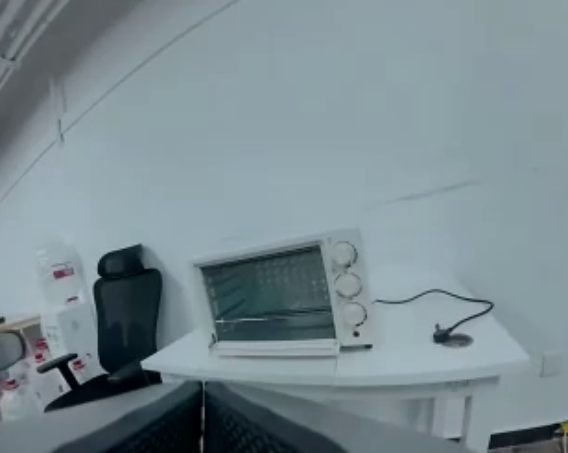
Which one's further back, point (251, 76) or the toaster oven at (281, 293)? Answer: It would be point (251, 76).
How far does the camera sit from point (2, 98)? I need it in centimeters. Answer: It's roughly 204.0 centimeters from the lens.
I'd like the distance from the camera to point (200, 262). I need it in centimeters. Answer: Its depth is about 68.0 centimeters.
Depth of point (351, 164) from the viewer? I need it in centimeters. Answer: About 107.6 centimeters from the camera.
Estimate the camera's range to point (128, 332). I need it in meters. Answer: Roughly 1.249 meters.
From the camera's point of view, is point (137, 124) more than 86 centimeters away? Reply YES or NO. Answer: YES
